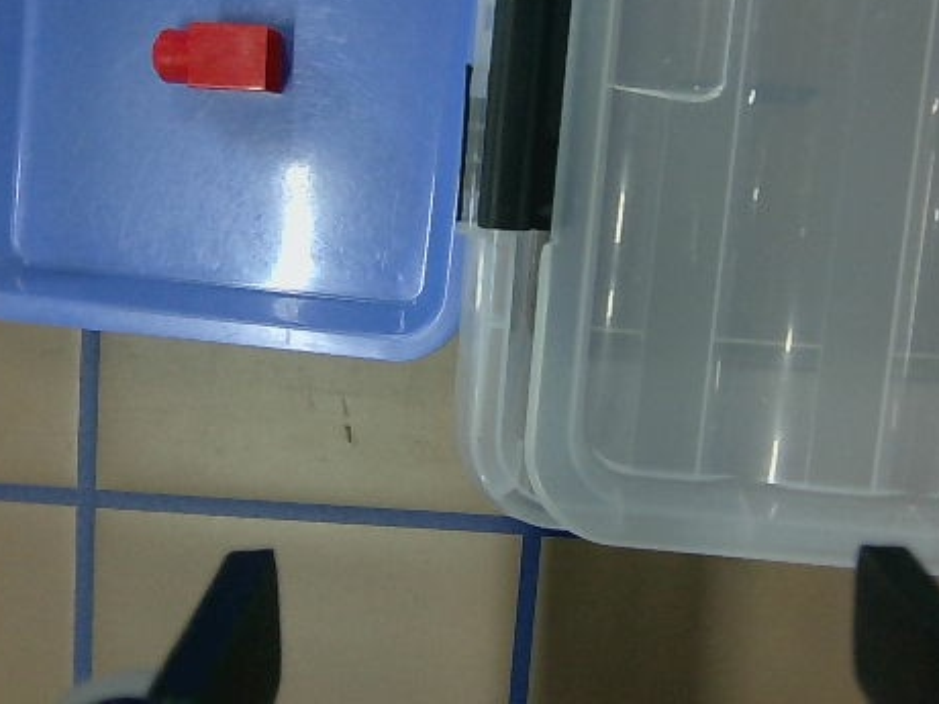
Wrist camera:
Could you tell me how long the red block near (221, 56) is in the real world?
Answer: I'd guess 6.3 cm.
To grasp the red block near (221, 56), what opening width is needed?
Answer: About 3.3 cm.
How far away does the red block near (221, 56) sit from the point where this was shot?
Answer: The camera is 45.7 cm from the red block near (221, 56).
